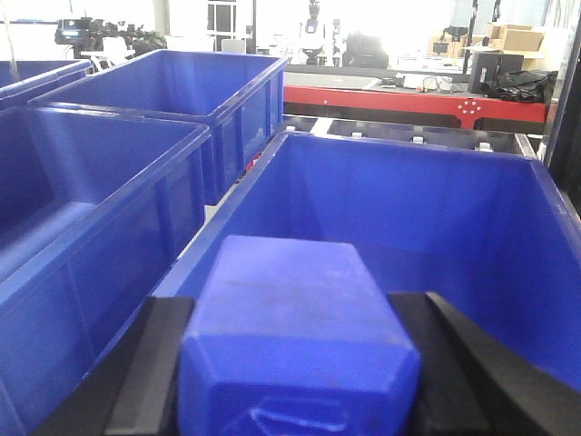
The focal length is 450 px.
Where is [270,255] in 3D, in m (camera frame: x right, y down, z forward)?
(-0.005, 0.012, 0.107)

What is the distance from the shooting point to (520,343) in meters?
0.49

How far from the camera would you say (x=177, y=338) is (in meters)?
0.09

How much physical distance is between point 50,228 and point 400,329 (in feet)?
2.50

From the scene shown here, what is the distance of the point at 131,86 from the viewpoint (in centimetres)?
101.1

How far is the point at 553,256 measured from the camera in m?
0.45

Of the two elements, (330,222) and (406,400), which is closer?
(406,400)

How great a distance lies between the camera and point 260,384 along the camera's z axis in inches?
2.63

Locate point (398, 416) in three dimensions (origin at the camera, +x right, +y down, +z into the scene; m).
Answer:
(0.017, 0.034, 0.072)

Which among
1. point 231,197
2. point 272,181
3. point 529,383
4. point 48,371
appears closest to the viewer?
point 529,383

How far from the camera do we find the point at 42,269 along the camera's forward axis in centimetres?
37.2

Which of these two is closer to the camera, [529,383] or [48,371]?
[529,383]

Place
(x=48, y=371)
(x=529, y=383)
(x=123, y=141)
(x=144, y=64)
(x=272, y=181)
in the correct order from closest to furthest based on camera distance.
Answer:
(x=529, y=383) < (x=48, y=371) < (x=272, y=181) < (x=123, y=141) < (x=144, y=64)

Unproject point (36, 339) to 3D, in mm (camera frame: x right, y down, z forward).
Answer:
(-210, 112, 375)

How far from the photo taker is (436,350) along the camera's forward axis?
8.7cm

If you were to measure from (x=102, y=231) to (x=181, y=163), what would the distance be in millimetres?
179

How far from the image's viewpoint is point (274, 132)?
3.432 ft

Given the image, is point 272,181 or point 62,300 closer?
point 62,300

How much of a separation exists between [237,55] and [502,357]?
108.2cm

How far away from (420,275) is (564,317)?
0.23 metres

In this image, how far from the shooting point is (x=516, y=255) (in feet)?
1.81

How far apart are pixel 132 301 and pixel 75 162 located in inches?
13.57
